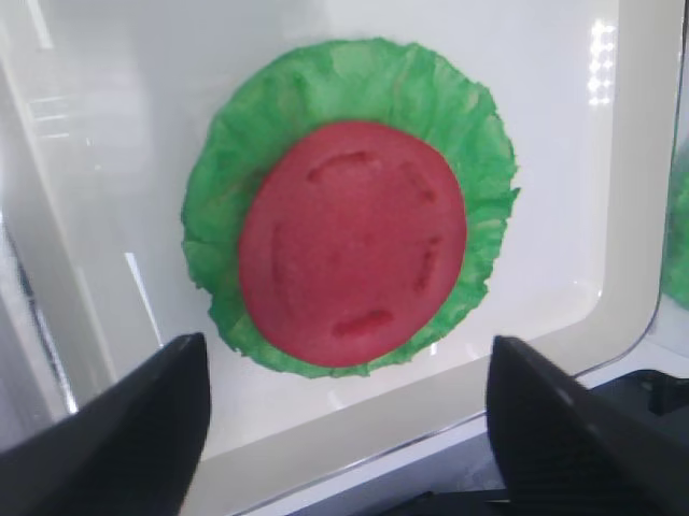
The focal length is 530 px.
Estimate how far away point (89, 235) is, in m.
0.169
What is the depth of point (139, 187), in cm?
17.0
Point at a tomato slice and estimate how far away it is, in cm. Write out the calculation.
Location: (352, 242)
Opposite edges: (296, 357), (408, 134)
Size in the image = sqrt((408 - 296)^2 + (357 - 134)^2) = 250 px
Physical size ≈ 8.3 cm
Distance = focal length * physical size / size in the image = 530 * 8.3 / 250 = 17.6 cm
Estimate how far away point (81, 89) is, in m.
0.156
